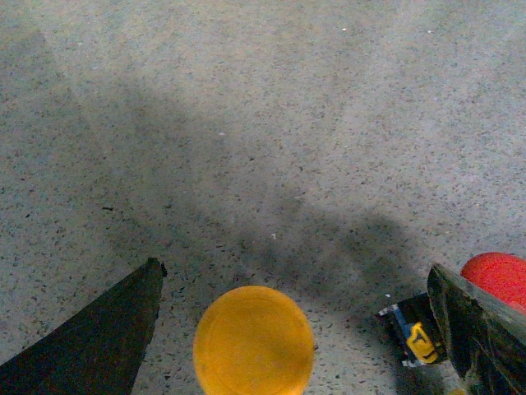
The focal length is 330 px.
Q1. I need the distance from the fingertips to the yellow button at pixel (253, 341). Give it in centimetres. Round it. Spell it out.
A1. two centimetres

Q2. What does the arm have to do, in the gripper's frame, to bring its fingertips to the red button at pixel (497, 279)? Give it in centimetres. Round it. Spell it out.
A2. right eight centimetres; down one centimetre; forward one centimetre

